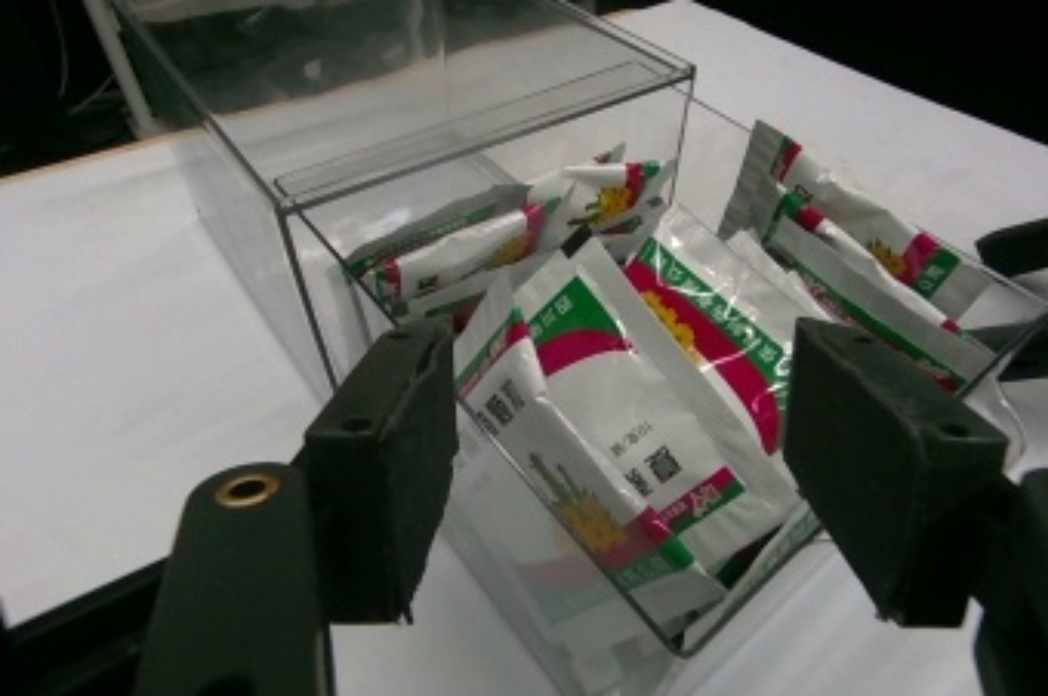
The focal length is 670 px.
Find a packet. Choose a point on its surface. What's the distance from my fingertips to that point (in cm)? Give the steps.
Where the fingertips would meet: at (615, 374), depth: about 11.4 cm
Packet: at (642, 404), depth: about 16.0 cm
Forward = object depth - fingertip depth = 16.0 - 11.4 = 4.6 cm
Right of the fingertips: about 1.1 cm
Down from the fingertips: about 1.0 cm
Total distance = sqrt(forward^2 + right^2 + down^2) = sqrt(4.6^2 + 1.1^2 + 1.0^2) = 4.8 cm
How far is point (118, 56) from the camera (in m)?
1.458
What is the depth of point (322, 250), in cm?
17.7
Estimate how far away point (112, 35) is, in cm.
142.5
